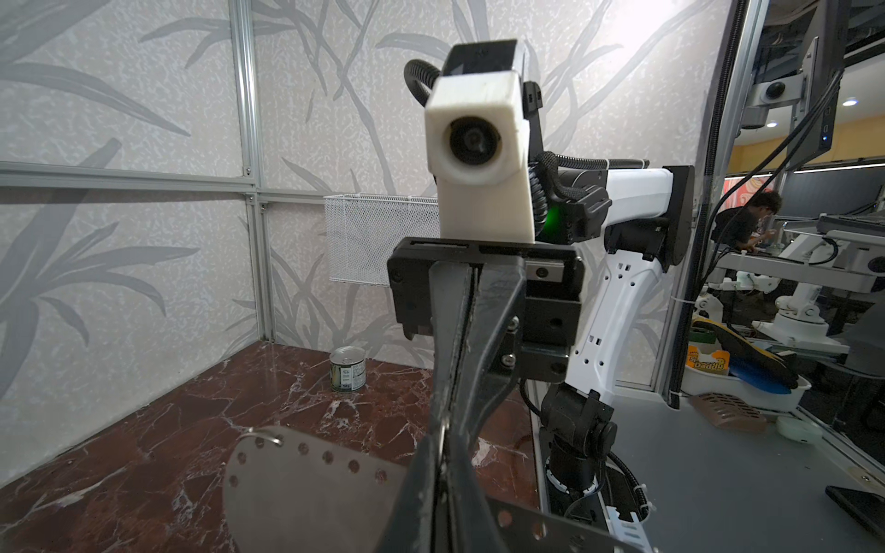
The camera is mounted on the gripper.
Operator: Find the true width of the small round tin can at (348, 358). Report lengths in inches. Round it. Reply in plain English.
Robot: A gripper closing on the small round tin can at (348, 358) needs an opening of about 3in.
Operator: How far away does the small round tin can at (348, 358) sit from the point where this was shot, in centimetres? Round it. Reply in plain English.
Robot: In this image, the depth of the small round tin can at (348, 358) is roughly 66cm.
